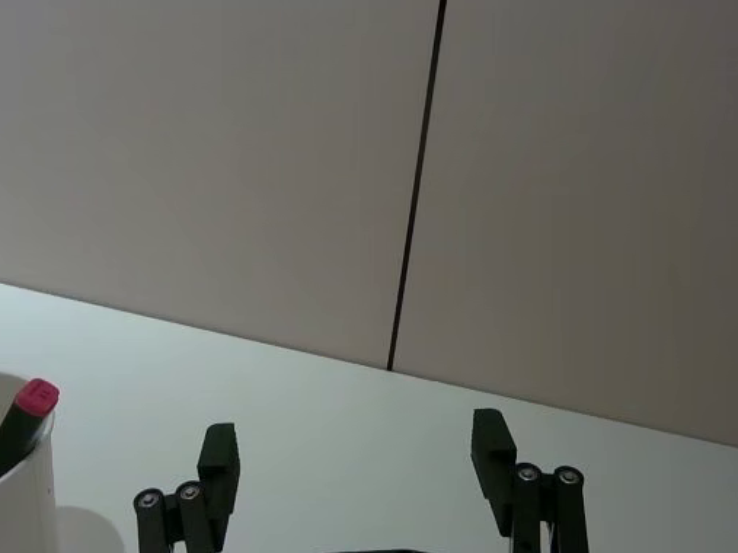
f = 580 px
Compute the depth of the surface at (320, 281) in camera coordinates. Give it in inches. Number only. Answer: 17.5
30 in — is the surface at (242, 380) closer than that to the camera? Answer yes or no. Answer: Yes.
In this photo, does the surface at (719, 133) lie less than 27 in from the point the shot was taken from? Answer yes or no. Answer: Yes.
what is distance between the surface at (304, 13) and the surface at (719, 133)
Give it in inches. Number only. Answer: 10.0
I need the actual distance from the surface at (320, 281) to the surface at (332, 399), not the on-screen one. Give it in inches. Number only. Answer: 3.5
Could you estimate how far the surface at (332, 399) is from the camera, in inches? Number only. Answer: 17.0
